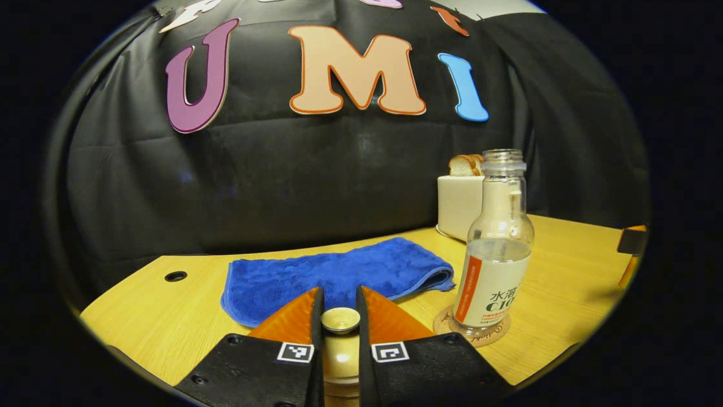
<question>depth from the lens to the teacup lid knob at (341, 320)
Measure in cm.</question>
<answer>About 11.7 cm from the camera.</answer>
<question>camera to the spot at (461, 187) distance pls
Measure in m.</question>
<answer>0.417 m.</answer>
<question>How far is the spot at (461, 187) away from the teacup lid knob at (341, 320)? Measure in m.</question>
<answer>approx 0.399 m</answer>
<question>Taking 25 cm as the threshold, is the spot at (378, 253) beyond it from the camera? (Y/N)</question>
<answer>Y.</answer>
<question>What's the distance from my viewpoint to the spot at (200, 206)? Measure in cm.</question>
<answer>Depth: 37.5 cm.</answer>
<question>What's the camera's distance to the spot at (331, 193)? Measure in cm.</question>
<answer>Looks like 46.2 cm.</answer>
